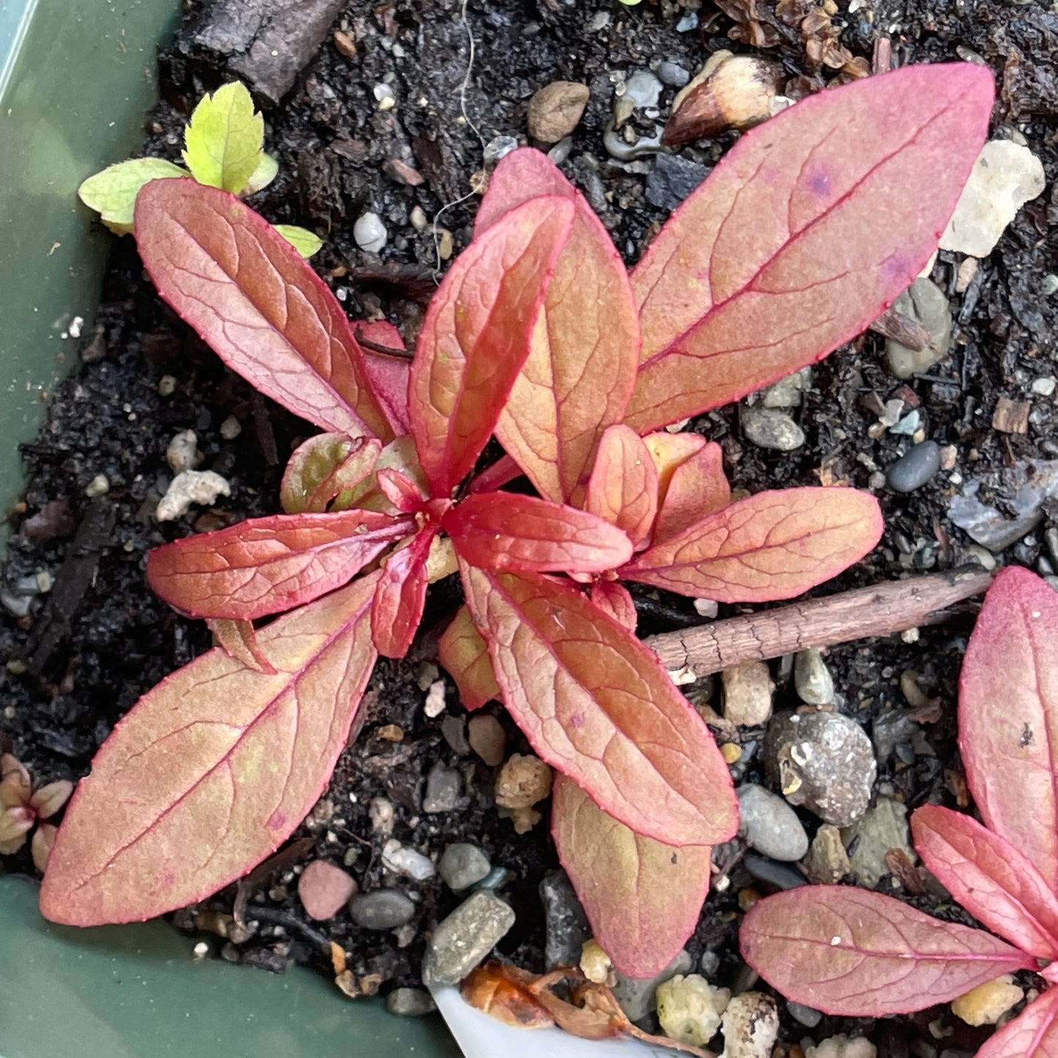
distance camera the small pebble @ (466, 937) 4.2 inches
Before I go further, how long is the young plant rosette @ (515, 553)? 3.1 inches
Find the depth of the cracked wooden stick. 4.2 inches
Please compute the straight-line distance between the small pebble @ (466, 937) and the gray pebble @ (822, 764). 1.1 inches
